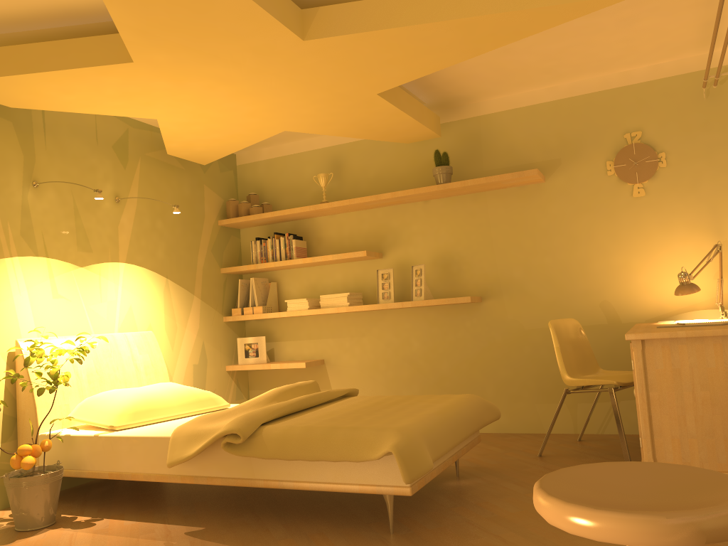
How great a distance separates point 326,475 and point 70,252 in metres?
2.31

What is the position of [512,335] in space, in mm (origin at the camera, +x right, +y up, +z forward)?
(1050, -446, 4466)

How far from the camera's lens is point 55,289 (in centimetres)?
376

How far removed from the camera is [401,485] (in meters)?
2.46

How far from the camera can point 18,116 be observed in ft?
12.0

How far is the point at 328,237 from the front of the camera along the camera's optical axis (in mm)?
5128

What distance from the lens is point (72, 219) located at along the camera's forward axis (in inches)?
154

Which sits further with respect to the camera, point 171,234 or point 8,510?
point 171,234

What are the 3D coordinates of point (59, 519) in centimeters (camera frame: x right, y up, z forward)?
(-149, -120, 307)

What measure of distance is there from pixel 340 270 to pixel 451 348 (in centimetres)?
109

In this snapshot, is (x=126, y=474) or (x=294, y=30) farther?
(x=126, y=474)

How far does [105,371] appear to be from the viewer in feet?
12.6

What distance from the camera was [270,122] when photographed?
4.00 metres

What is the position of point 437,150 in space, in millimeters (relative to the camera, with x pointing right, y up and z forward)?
(532, 886, 4556)

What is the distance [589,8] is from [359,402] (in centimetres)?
220

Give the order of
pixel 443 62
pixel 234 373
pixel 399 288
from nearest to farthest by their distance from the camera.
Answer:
pixel 443 62 < pixel 399 288 < pixel 234 373

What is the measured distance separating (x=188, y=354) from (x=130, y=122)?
1.73m

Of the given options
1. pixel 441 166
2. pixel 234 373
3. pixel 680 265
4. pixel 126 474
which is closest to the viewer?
pixel 126 474

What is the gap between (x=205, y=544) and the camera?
2560mm

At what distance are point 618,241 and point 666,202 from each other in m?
0.38

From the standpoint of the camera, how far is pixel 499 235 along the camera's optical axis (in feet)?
14.9

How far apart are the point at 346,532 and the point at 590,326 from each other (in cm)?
241

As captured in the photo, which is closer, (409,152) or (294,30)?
(294,30)
